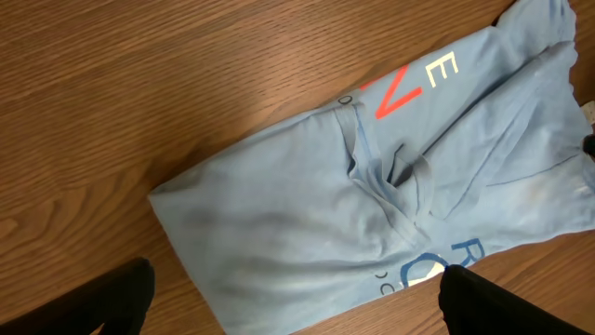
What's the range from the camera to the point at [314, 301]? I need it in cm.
32.3 centimeters.
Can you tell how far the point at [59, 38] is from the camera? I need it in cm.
25.2 centimeters.
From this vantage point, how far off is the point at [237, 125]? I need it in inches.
11.2 inches.
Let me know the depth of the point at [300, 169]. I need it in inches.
11.8 inches.
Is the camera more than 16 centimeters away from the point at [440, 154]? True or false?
True.
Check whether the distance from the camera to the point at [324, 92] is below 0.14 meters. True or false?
False.
